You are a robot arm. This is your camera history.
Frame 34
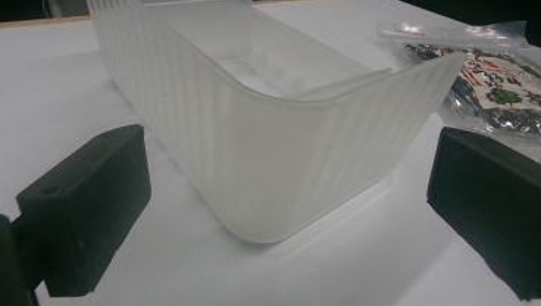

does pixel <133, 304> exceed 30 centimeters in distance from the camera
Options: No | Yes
No
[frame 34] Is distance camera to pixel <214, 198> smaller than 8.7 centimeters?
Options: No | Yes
No
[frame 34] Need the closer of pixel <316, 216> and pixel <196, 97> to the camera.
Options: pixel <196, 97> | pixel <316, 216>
pixel <196, 97>
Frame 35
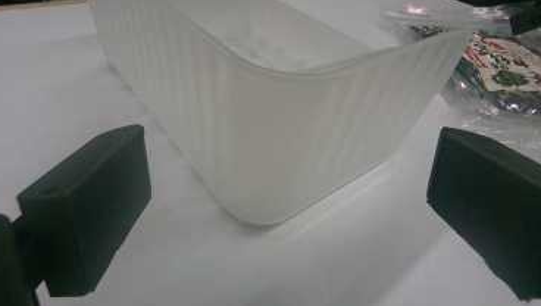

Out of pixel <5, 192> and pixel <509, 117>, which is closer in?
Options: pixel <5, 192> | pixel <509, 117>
pixel <5, 192>
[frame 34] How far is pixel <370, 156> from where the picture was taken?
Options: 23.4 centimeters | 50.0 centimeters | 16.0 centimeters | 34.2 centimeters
16.0 centimeters
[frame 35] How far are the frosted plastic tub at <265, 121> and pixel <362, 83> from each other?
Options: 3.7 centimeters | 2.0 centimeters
3.7 centimeters
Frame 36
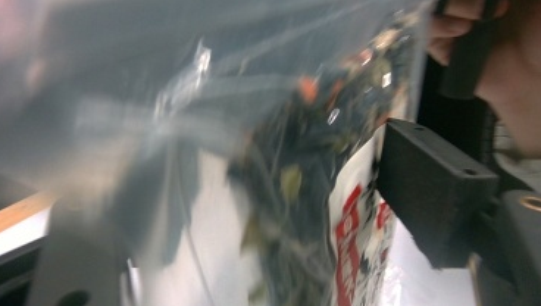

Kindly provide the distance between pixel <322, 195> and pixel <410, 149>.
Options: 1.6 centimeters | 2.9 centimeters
2.9 centimeters
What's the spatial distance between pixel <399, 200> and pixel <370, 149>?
1.8 centimeters
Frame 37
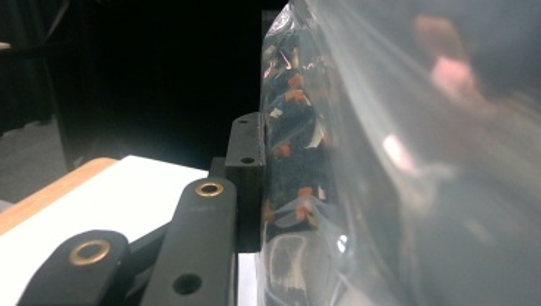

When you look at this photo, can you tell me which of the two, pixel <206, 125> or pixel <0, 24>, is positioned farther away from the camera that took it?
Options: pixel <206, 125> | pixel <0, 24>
pixel <0, 24>
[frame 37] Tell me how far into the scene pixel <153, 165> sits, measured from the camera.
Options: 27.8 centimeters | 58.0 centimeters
58.0 centimeters
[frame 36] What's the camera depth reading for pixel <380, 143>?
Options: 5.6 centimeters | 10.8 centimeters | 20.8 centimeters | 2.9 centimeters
10.8 centimeters
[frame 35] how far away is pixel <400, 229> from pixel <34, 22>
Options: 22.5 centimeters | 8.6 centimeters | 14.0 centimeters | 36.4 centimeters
36.4 centimeters
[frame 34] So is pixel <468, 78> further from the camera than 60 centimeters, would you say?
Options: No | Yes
No
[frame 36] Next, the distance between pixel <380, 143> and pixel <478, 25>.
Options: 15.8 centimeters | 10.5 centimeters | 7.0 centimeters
15.8 centimeters
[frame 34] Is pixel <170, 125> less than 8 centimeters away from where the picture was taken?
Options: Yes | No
No
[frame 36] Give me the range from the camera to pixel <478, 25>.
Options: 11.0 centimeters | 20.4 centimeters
20.4 centimeters
